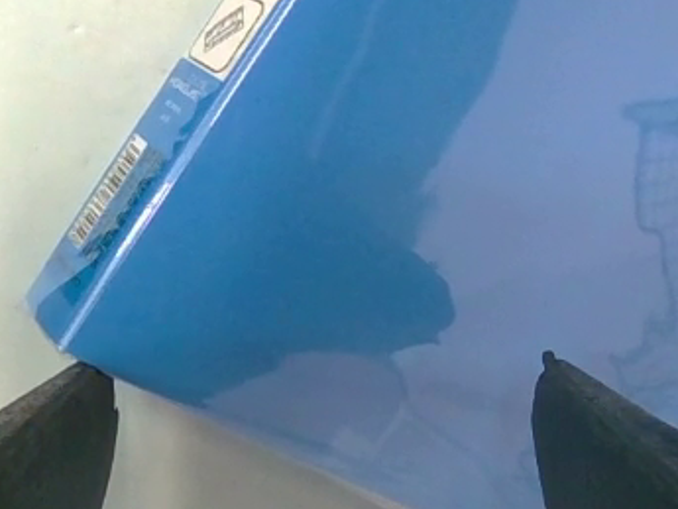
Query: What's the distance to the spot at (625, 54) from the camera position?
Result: 0.166 m
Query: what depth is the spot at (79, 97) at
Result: 0.146 m
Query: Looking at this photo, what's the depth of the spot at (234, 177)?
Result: 0.139 m
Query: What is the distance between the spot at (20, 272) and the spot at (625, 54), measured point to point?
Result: 0.121 m
